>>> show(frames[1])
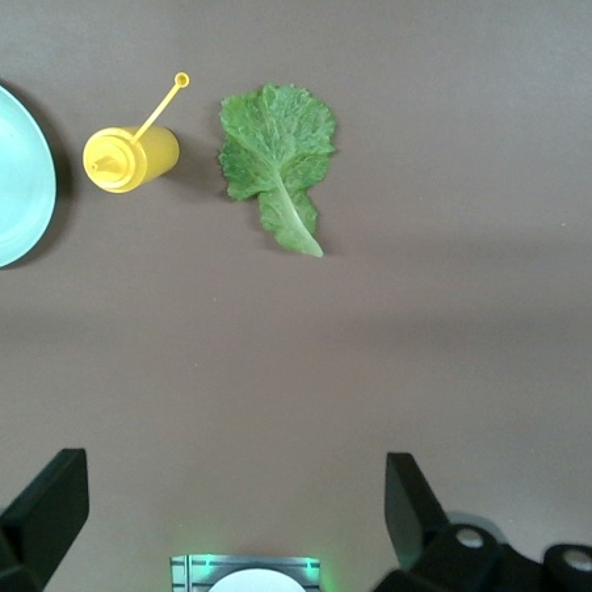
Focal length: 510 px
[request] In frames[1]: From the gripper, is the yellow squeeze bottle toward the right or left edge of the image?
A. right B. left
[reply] B
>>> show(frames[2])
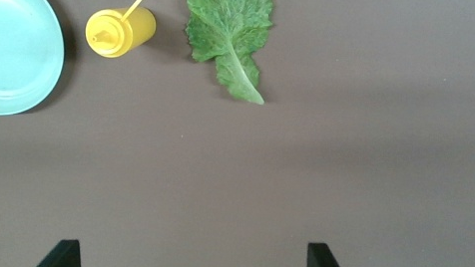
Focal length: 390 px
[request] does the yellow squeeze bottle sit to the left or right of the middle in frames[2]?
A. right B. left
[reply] B
